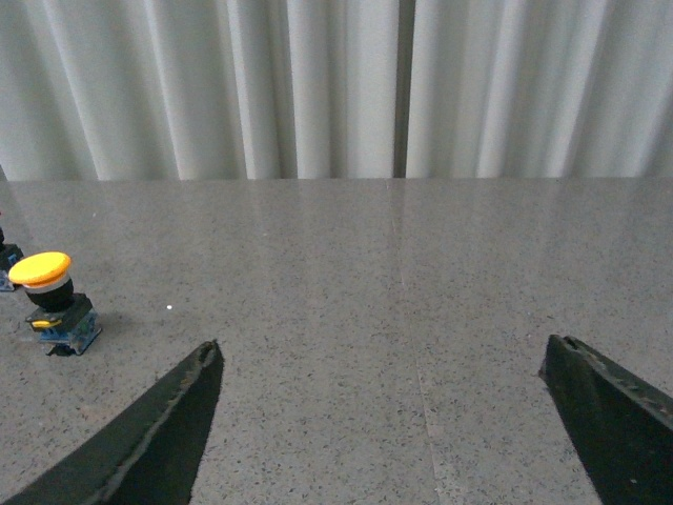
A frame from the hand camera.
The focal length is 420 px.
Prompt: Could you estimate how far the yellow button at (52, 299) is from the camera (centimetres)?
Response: I'd say 30.7 cm.

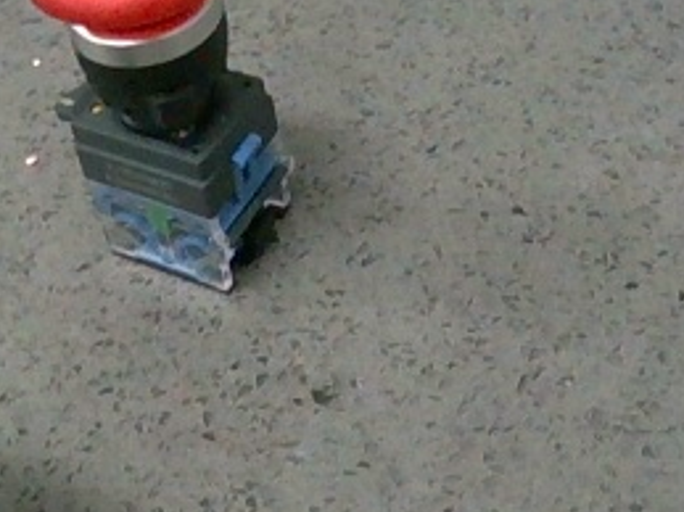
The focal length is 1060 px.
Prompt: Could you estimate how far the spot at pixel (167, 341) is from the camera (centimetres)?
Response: I'd say 22.3 cm.

